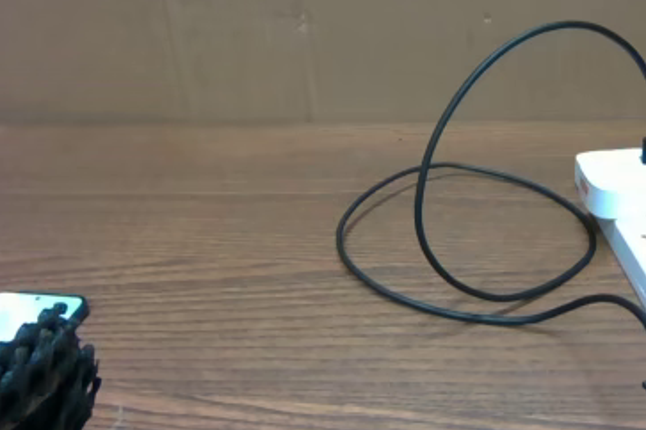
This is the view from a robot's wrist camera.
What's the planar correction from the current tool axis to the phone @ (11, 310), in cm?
left by 24.9 centimetres, then down by 18.8 centimetres
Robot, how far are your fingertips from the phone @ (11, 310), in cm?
38.5 centimetres
